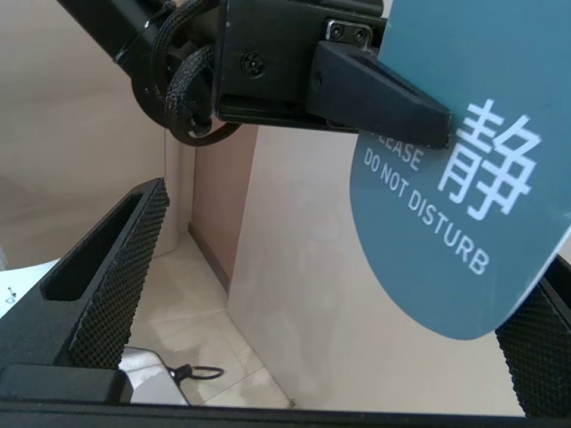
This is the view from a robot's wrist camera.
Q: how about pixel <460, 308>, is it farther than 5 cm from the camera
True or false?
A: True.
